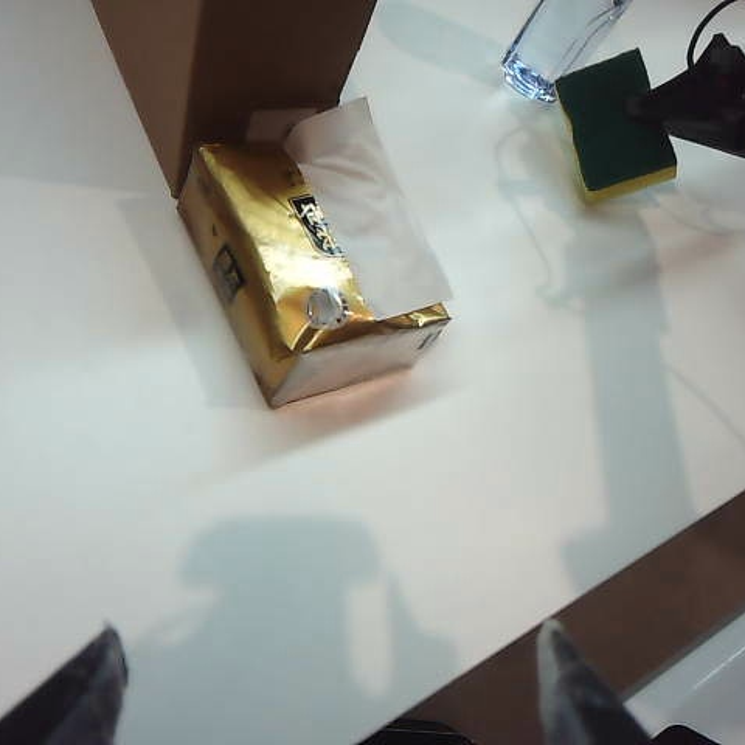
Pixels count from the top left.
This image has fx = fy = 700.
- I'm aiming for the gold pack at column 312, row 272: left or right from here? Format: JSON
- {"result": "left"}
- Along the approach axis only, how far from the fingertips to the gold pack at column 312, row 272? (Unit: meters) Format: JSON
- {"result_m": 0.272}
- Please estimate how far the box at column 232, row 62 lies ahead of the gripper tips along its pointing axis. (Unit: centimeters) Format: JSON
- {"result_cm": 31.0}
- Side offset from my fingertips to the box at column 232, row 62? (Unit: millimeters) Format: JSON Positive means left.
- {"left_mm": 76}
